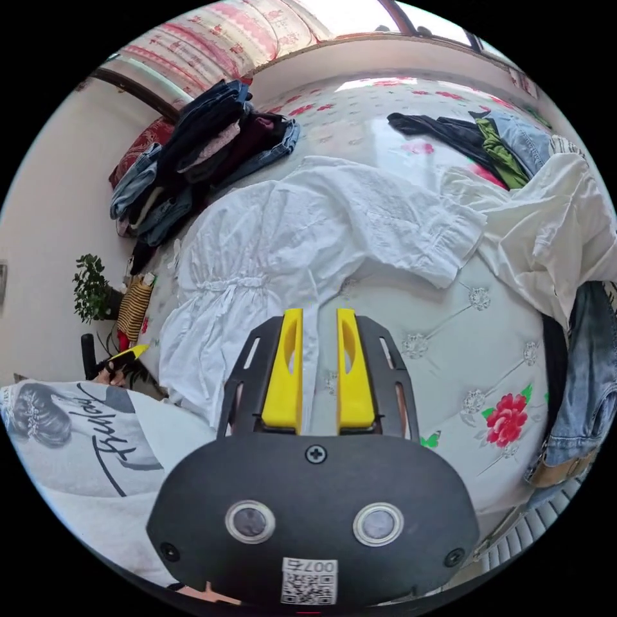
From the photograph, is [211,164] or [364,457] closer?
[364,457]

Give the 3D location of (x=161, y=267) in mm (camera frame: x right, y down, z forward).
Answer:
(-660, -215, 629)

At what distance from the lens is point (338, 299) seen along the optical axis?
0.870ft

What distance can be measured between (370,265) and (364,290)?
0.040 metres

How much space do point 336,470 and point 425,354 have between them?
0.213 metres

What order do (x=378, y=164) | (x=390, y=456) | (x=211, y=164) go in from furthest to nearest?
(x=211, y=164)
(x=378, y=164)
(x=390, y=456)

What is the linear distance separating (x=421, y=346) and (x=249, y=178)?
66.0 centimetres

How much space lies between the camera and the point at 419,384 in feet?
0.640

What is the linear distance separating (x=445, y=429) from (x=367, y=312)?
0.641ft

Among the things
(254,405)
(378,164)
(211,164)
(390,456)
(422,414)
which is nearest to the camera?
(390,456)

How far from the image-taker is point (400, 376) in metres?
0.071

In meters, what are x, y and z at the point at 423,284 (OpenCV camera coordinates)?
(0.158, -0.043, 0.220)

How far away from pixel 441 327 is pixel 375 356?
0.184 meters

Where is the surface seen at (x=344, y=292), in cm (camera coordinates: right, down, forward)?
(5.1, -3.3, 26.3)

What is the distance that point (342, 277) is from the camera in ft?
0.842

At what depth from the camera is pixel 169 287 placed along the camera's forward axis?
0.533 meters

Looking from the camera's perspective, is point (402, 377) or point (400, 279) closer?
point (402, 377)

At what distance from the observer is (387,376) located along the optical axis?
2.81 inches

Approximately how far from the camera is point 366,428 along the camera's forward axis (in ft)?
0.188

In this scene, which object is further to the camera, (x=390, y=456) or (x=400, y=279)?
(x=400, y=279)

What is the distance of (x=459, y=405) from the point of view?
0.550ft

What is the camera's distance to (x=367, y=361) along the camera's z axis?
0.079m

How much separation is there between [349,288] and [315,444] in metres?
0.235
